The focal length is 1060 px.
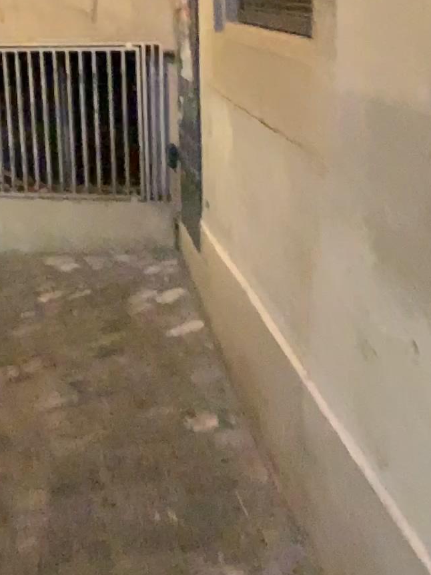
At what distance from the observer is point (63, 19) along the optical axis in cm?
396

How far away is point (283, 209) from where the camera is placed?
84.7 inches

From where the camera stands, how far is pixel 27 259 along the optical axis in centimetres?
407

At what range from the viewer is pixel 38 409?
2783mm

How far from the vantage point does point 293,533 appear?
215 centimetres

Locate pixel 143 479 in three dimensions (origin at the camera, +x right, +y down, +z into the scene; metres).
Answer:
(-0.16, 0.43, 2.40)

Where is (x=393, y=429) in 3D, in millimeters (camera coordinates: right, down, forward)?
(255, 203, 1544)

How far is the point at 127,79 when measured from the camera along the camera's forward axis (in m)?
4.02

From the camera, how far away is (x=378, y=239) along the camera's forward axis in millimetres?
1557

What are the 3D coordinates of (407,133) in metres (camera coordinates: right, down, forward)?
(0.25, -0.20, 1.39)

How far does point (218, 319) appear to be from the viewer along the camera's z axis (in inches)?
113

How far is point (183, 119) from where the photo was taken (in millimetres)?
3524
